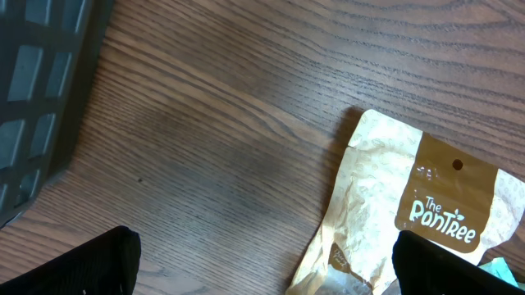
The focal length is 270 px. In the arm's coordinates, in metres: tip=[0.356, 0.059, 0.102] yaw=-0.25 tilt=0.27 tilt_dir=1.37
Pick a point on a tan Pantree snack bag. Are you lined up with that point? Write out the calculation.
Tan Pantree snack bag: pixel (416, 187)
Where the gripper would land: (264, 165)
Offset right in the image ≈ 0.099 m
Offset up in the image ≈ -0.006 m
Image right, in the arm's axes = (cos(yaw), sin(yaw)) = (cos(-0.25), sin(-0.25)) = (0.969, -0.247)
Image up, in the arm's axes = (-sin(yaw), cos(yaw)) = (0.247, 0.969)
Move = offset right × image right + offset up × image up = 0.099 × (0.969, -0.247) + (-0.006) × (0.247, 0.969) = (0.094, -0.030) m
New position = tip + move = (0.356, 0.059) + (0.094, -0.030) = (0.450, 0.029) m
Distance to move = √(0.094² + (-0.030)²) = 0.099 m
Lined up (within 0.02 m)? 0.099 ≥ 0.02, so no
